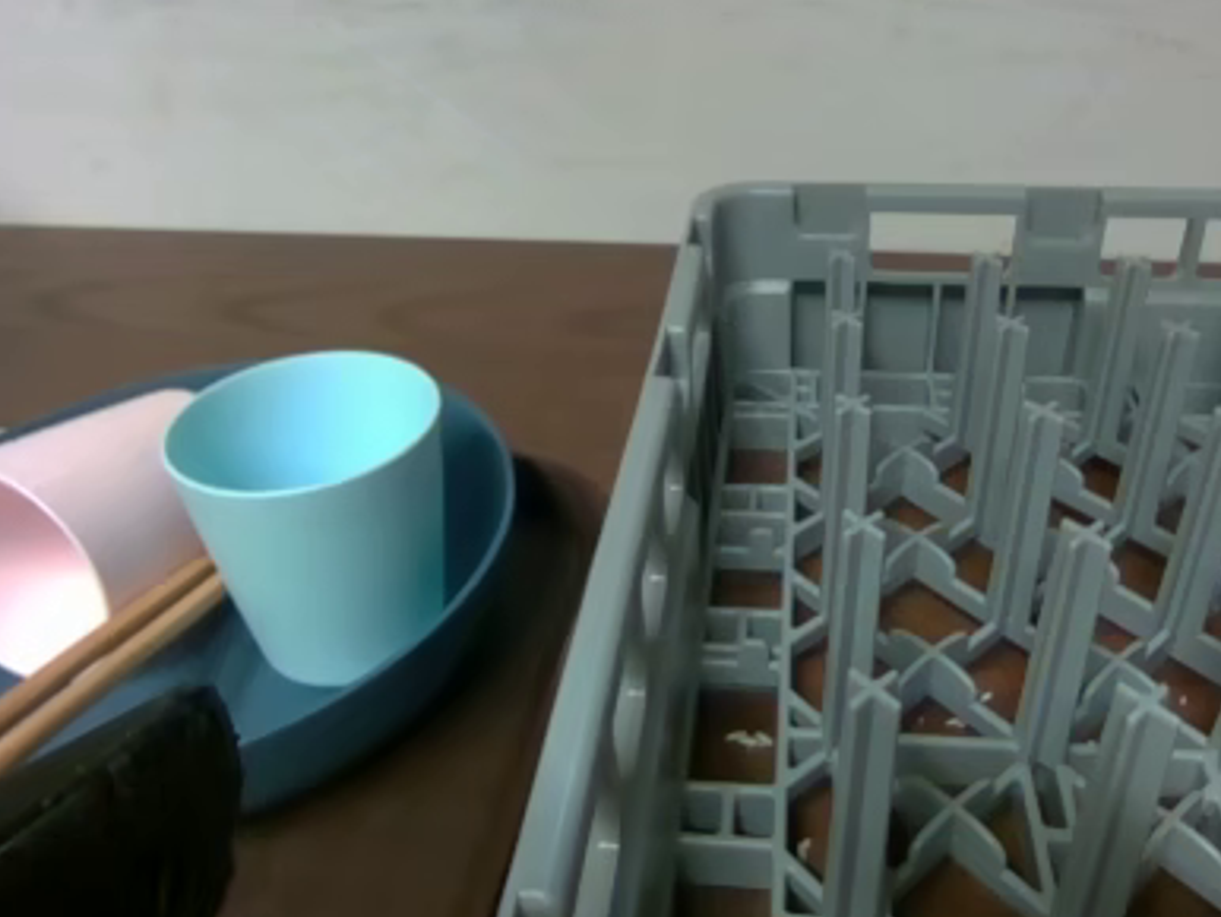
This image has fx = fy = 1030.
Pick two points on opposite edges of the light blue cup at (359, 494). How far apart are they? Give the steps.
Actual size ≈ 6.5 cm
Edge pixels: (219, 565), (442, 453)
Size in the image = √((442 − 219)² + (565 − 453)²) = 250 px
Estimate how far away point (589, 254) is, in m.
0.610
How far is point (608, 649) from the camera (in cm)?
16.0
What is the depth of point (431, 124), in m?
0.600
